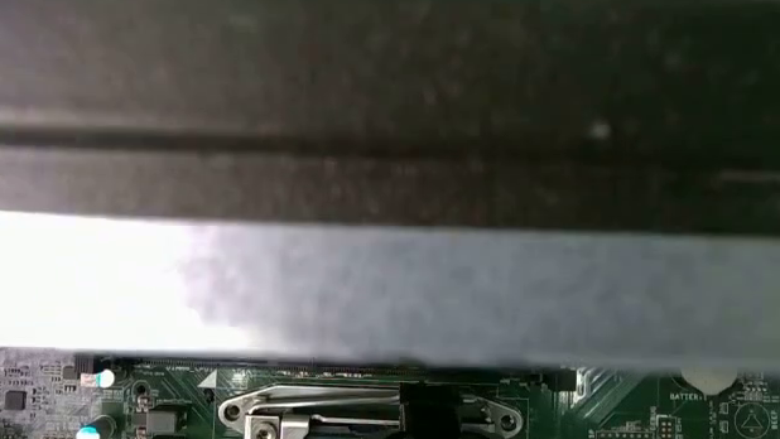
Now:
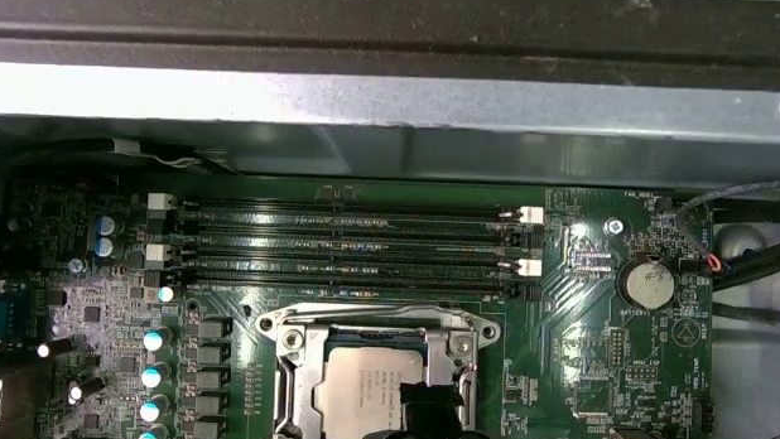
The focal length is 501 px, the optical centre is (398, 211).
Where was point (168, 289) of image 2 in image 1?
[109, 373]
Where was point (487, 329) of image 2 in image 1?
[506, 419]
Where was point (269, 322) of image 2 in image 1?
[235, 409]
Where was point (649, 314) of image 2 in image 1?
[706, 399]
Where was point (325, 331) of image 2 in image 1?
[304, 423]
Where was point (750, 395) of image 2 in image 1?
out of view
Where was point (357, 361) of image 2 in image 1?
out of view
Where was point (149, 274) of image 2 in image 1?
[81, 361]
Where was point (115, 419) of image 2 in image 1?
out of view
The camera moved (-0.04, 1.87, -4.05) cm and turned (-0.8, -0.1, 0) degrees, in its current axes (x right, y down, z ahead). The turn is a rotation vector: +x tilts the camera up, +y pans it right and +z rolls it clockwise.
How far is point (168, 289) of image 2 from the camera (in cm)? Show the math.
Match in image 1: (109, 373)
Lens distortion: small
Without the rotation = (109, 373) rotated by (0.8, 0.1, 0) degrees = (111, 365)
Shift in y = 365 - 289 = 76 px
Pixels from centre = 365 - 211 = 154 px
Depth = (focal length * move down - pixels from centre * move ahead) / shift = (501 * 1.87 - 154 * (-4.05)) / 76 = (936.87 - (-623.7)) / 76 = 1560.57 / 76 = 20.5 cm
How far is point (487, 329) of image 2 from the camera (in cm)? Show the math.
Match in image 1: (506, 419)
Lens distortion: small
Without the rotation = (506, 419) rotated by (0.8, 0.1, 0) degrees = (506, 411)
Shift in y = 411 - 329 = 82 px
Pixels from centre = 411 - 211 = 200 px
Depth = (focal length * move down - pixels from centre * move ahead) / shift = (501 * 1.87 - 200 * (-4.05)) / 82 = (936.87 - (-810)) / 82 = 1746.87 / 82 = 21.3 cm
